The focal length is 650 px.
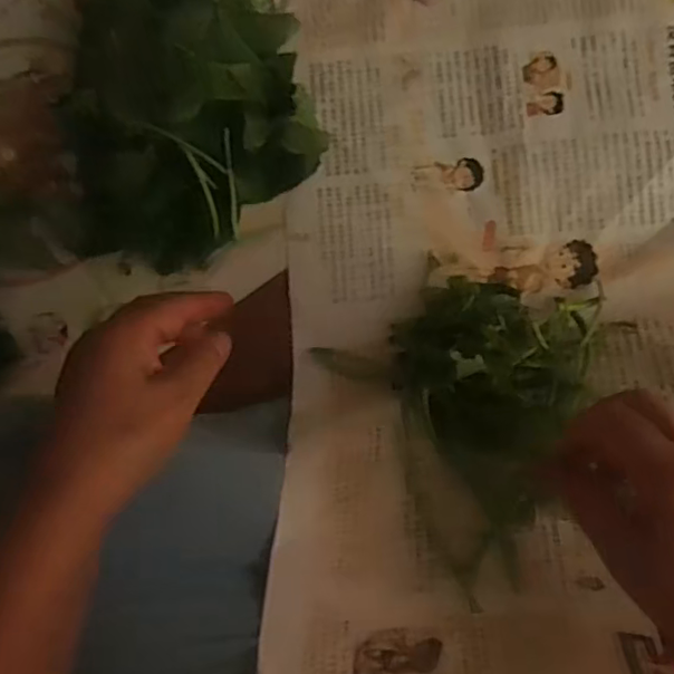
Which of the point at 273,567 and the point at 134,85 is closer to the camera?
the point at 273,567

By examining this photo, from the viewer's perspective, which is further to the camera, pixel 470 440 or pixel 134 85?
pixel 134 85

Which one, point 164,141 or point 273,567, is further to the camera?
point 164,141

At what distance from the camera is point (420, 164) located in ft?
1.595

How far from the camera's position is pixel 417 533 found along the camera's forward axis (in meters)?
0.389

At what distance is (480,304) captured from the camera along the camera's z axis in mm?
444

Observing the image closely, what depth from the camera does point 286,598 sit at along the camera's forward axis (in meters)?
0.354

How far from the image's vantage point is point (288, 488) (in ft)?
1.276

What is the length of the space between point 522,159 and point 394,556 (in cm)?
29.4

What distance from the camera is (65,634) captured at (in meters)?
0.298

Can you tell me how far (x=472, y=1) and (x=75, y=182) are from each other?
0.338 m

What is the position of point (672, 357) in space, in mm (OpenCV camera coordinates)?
(214, 13, 409)

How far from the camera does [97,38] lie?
1.623 feet

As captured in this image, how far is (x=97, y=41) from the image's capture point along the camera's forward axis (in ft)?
1.620

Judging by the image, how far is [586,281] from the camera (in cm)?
45.8

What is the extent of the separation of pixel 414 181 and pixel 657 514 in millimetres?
295

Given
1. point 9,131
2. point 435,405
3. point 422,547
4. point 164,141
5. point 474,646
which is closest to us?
point 474,646

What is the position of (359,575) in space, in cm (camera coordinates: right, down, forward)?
(1.3, 13.5, 36.9)

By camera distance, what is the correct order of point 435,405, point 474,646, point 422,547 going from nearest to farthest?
point 474,646 → point 422,547 → point 435,405

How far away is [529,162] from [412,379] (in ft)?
0.595

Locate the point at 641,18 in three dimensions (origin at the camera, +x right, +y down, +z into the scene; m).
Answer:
(0.223, -0.233, 0.472)

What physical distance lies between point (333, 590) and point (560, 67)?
0.398 meters

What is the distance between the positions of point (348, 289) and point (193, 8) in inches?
9.72
